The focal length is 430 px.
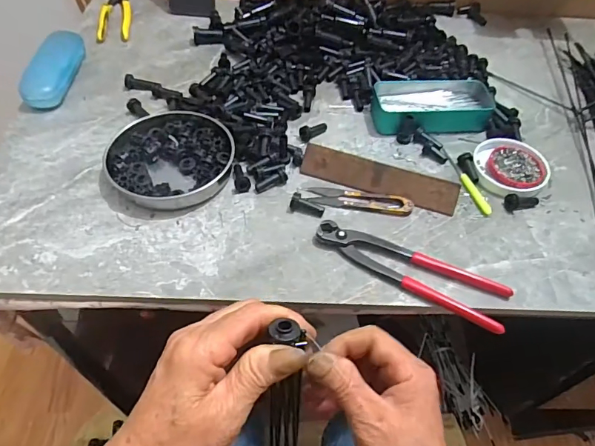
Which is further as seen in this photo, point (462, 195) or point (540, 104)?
point (540, 104)

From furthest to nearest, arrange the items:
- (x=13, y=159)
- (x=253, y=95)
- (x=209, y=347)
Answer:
1. (x=253, y=95)
2. (x=13, y=159)
3. (x=209, y=347)

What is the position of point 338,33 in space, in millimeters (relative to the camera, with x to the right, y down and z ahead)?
(67, -301, 700)

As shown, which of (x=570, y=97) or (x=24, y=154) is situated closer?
(x=24, y=154)

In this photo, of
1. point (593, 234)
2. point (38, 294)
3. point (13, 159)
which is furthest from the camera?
point (13, 159)

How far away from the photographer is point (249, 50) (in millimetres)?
667

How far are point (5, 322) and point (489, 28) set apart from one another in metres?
0.883

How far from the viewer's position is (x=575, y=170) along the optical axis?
1.791 feet

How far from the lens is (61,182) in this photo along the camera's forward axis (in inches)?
20.06

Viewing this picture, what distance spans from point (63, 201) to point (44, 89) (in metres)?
0.196

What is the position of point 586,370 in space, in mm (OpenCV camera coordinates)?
(500, 256, 723)

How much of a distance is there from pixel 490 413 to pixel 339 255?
0.901 meters

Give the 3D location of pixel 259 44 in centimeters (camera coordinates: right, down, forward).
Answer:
(-5.8, -27.8, 68.8)

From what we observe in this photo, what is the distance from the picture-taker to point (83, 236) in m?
0.463

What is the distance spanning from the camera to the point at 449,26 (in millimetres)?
793

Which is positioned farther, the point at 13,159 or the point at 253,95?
the point at 253,95

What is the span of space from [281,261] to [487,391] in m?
0.822

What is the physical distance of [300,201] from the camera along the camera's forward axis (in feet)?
1.574

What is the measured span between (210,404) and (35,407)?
3.804 feet

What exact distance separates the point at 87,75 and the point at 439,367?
105.6 cm

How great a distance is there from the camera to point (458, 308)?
40.6cm

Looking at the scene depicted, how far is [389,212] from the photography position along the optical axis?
0.487 meters

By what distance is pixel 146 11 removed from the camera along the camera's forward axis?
783 millimetres
